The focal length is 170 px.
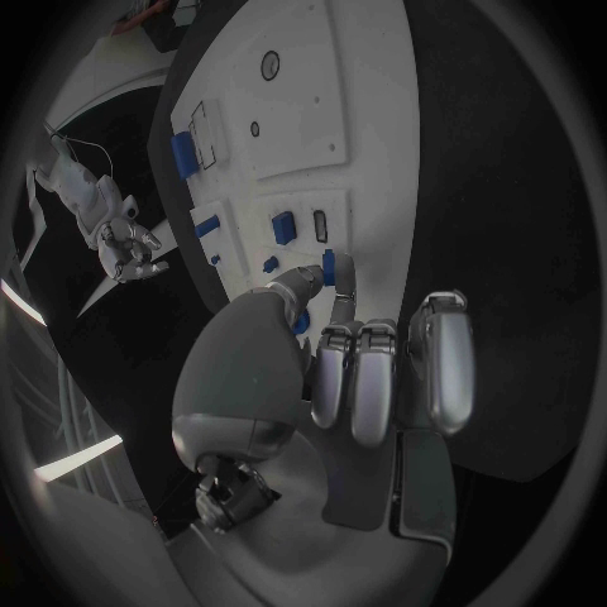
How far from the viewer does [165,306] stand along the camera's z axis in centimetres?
119.3

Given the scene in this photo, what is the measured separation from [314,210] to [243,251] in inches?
6.53

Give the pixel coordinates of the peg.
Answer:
(329,268)

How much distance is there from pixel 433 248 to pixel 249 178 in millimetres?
196

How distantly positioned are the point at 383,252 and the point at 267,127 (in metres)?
0.13

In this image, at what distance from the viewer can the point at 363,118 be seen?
0.284 feet

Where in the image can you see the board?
(367, 89)

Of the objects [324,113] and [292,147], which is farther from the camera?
[292,147]

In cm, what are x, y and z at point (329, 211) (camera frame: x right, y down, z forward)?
(1.8, -6.0, 13.3)

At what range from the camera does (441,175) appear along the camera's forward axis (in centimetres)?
7.9

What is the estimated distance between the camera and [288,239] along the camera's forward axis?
164 millimetres

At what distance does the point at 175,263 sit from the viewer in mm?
1308

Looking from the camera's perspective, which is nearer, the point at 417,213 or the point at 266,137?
the point at 417,213

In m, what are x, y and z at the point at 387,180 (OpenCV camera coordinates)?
(0.056, -0.069, 0.101)

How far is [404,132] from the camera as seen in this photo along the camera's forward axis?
0.08m

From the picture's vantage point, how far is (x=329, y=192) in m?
0.12

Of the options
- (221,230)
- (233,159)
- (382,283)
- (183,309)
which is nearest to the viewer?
(382,283)

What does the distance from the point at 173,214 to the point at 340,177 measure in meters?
0.58

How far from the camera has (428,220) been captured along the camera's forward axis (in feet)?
0.33
